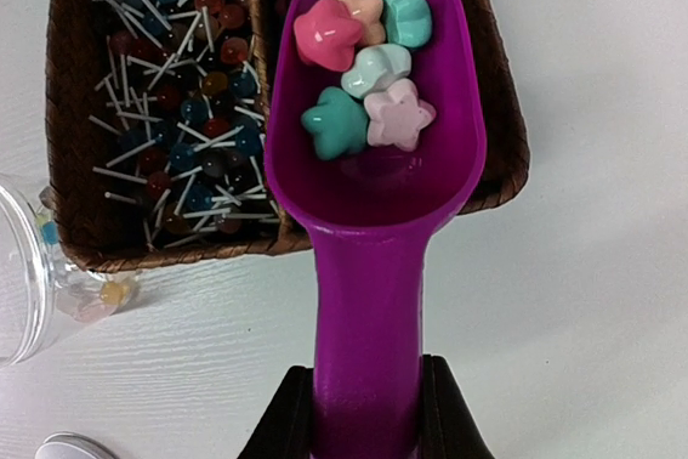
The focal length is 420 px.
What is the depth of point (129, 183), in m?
0.19
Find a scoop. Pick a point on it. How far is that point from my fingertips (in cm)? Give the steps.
Where the fingertips would meet: at (352, 384), depth ≈ 9.3 cm
Scoop: at (370, 208), depth ≈ 9.8 cm
Forward = object depth - fingertip depth = 9.8 - 9.3 = 0.5 cm
Right of the fingertips ≈ 0.4 cm
Down from the fingertips ≈ -4.4 cm
Straight-line distance = √(forward² + right² + down²) = √(0.5² + 0.4² + (-4.4)²) = 4.4 cm
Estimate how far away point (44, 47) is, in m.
0.22
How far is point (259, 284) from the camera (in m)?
0.22
